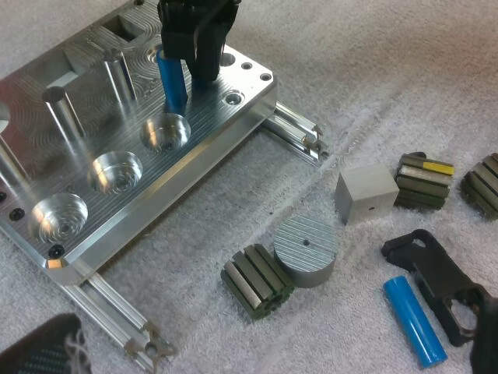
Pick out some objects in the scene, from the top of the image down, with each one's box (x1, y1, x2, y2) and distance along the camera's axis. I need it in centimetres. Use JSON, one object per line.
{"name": "black plastic part", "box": [158, 0, 240, 82], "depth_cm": 30.5}
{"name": "metal plate with holes", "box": [0, 2, 276, 285], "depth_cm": 33.5}
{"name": "blue cylinder", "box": [156, 48, 188, 111], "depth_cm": 35.4}
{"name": "round metal cylinder", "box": [103, 48, 136, 104], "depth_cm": 35.5}
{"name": "round metal cylinder", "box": [42, 86, 84, 141], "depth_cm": 33.3}
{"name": "round metal cylinder", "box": [0, 136, 29, 185], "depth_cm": 33.3}
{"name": "metal cube", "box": [335, 164, 399, 224], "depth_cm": 36.4}
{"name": "black plastic part", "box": [9, 208, 25, 221], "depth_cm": 32.8}
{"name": "round metal cylinder", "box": [274, 216, 338, 288], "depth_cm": 34.6}
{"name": "black plastic part", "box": [381, 230, 491, 347], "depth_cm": 34.7}
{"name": "black plastic part", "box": [48, 245, 65, 259], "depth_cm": 31.4}
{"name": "blue cylinder", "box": [384, 276, 447, 369], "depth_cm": 33.2}

